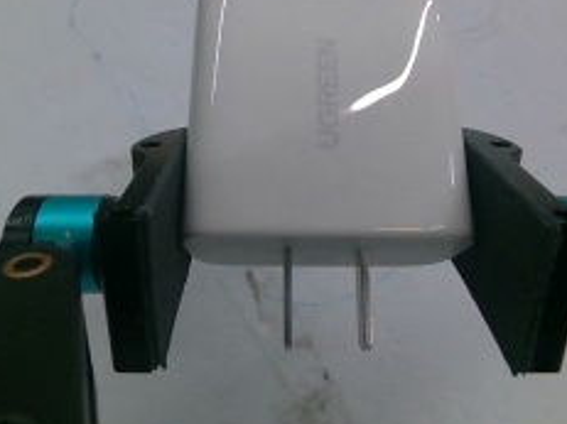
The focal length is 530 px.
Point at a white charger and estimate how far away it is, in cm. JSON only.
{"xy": [327, 177], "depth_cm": 9.0}
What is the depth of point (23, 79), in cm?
20.4
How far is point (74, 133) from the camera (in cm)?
19.2
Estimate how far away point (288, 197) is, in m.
0.09
